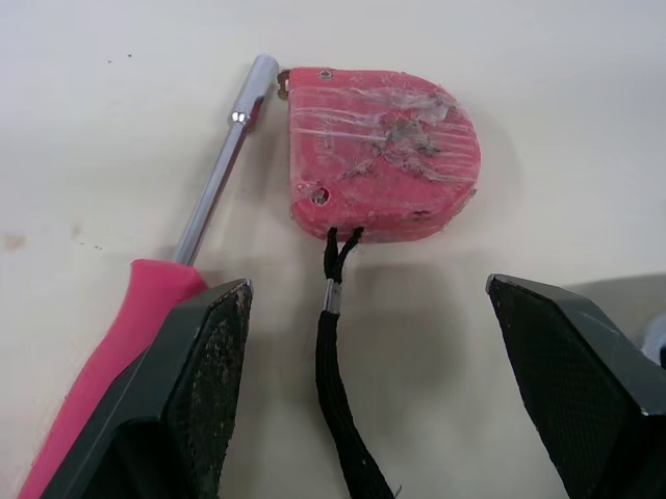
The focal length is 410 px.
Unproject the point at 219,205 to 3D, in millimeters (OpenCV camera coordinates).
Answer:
(-37, -14, 129)

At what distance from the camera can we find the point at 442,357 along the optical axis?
0.109 meters

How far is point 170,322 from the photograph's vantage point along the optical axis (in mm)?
72

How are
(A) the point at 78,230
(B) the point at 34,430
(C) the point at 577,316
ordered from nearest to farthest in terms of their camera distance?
1. (C) the point at 577,316
2. (B) the point at 34,430
3. (A) the point at 78,230

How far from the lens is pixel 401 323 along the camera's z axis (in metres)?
0.114

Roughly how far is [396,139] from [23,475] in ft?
0.408

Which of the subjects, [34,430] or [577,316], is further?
[34,430]

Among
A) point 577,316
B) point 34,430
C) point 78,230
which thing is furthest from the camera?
point 78,230

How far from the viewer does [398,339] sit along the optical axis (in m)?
0.112

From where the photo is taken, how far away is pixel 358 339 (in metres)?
0.111

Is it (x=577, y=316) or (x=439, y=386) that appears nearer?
(x=577, y=316)

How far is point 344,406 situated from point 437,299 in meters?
0.041

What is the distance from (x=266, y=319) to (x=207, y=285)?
1.9cm

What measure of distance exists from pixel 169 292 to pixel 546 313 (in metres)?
0.080

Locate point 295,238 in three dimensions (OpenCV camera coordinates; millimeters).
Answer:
(-13, -4, 126)

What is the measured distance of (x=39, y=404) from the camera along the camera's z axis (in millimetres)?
96

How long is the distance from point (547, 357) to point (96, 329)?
107 mm

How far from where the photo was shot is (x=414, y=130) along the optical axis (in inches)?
4.98

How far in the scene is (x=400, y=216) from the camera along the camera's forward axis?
11.4 centimetres

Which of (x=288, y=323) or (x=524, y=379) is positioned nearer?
(x=524, y=379)

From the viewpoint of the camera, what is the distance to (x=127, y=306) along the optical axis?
0.309 feet

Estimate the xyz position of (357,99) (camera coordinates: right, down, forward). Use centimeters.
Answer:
(0.7, -4.8, 13.1)
